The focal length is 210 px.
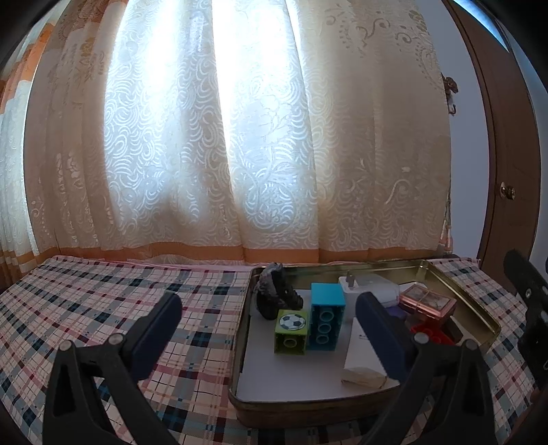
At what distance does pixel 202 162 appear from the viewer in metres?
0.328

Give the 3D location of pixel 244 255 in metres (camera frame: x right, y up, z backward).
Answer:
(-0.048, -0.042, -0.414)

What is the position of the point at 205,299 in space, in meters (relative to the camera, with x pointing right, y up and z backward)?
(-0.095, -0.098, -0.296)

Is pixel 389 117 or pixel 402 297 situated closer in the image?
pixel 402 297

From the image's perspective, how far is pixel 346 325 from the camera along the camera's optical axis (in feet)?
0.741

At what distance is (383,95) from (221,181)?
1.110 feet

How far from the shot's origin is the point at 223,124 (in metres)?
0.322

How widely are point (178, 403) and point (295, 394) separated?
10.7 cm

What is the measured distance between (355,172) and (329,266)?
0.176 meters

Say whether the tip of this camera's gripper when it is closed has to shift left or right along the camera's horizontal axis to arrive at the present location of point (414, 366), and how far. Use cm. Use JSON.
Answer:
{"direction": "right", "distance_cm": 5.0}

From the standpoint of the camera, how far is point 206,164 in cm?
32.8

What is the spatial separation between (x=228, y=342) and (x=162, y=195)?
326 mm

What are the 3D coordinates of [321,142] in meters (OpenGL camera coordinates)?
(0.095, 0.163, -0.340)

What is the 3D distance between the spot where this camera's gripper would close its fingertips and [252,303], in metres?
0.152

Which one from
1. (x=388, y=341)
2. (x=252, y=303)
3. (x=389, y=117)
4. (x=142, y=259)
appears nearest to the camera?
(x=388, y=341)

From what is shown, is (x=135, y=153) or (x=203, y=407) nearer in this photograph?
(x=203, y=407)

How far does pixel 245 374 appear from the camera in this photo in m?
0.168

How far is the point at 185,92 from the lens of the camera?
0.285 meters

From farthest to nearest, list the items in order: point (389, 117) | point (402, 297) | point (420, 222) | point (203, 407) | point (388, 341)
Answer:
1. point (420, 222)
2. point (389, 117)
3. point (402, 297)
4. point (203, 407)
5. point (388, 341)

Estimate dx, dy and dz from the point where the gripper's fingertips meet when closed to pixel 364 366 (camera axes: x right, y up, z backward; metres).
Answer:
(0.083, -0.078, -0.009)

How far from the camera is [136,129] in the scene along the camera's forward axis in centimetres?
32.6

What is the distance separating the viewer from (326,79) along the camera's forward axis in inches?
11.51

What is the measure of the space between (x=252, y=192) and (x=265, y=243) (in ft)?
0.322

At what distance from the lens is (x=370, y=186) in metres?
0.345

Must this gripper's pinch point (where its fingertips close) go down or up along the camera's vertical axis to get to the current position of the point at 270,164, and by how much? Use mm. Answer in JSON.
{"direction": "up", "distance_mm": 150}

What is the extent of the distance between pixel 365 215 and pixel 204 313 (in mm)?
324

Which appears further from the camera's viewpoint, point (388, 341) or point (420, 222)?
point (420, 222)
